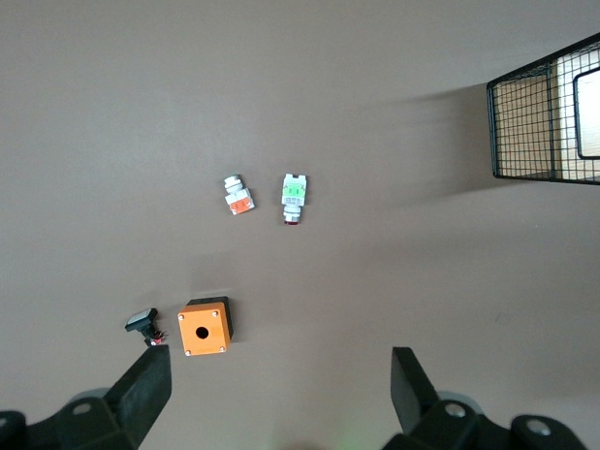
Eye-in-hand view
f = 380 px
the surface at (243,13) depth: 60.2 cm.
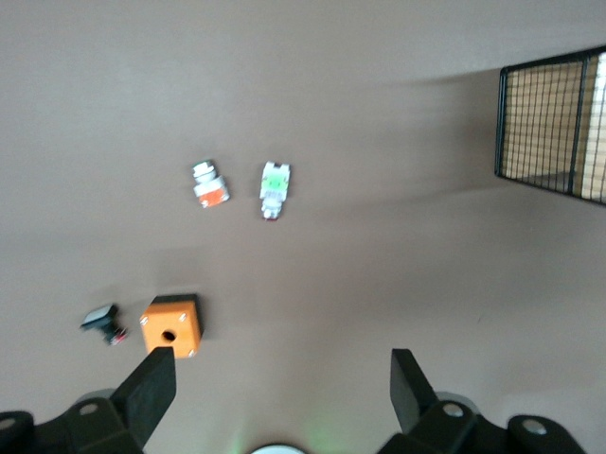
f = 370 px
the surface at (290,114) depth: 52.6 cm.
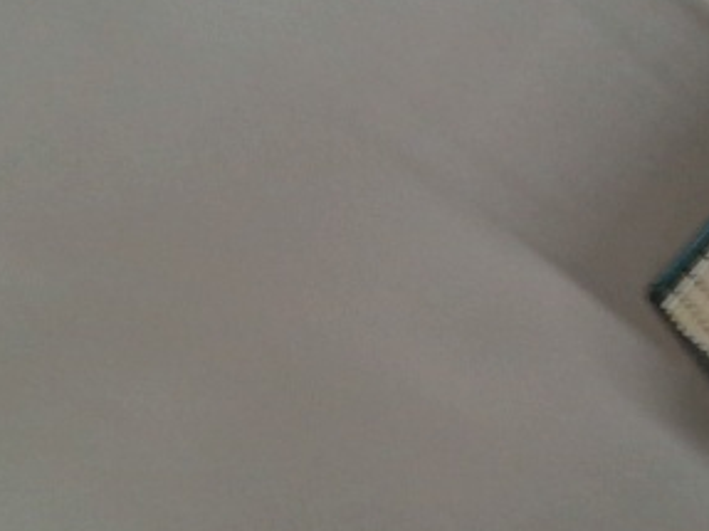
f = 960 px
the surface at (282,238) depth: 58.4 cm.
